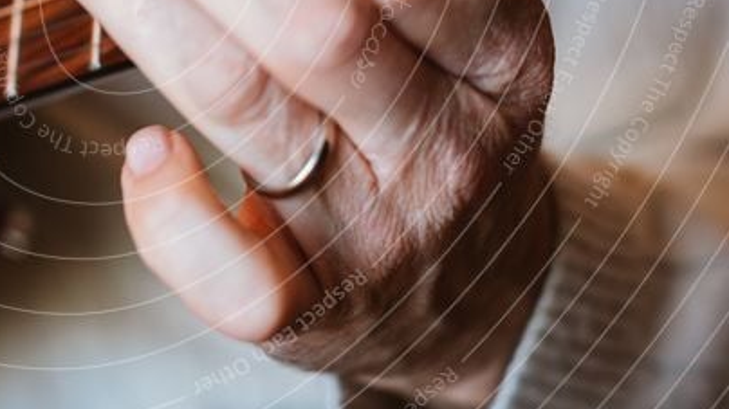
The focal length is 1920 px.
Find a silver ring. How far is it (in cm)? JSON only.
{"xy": [305, 168], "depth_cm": 46.4}
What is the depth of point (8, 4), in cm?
49.3
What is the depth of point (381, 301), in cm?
48.3
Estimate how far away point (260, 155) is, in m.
0.46
